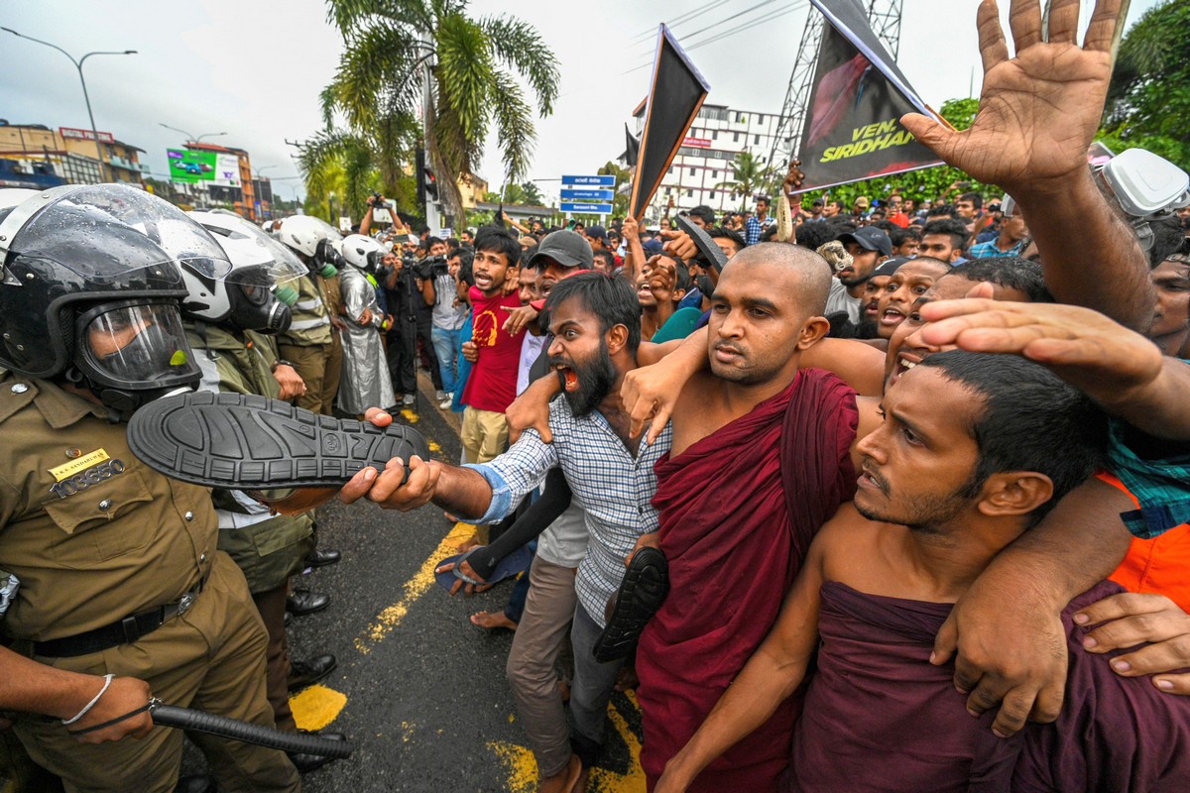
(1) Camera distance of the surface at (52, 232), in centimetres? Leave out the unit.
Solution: 74.9
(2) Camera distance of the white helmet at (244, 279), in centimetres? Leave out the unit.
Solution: 128.8
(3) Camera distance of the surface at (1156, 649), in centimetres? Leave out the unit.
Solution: 54.2
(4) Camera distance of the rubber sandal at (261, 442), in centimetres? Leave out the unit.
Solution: 59.4
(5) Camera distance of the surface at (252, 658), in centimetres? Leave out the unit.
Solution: 92.3
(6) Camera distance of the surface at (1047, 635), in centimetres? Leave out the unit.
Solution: 54.5
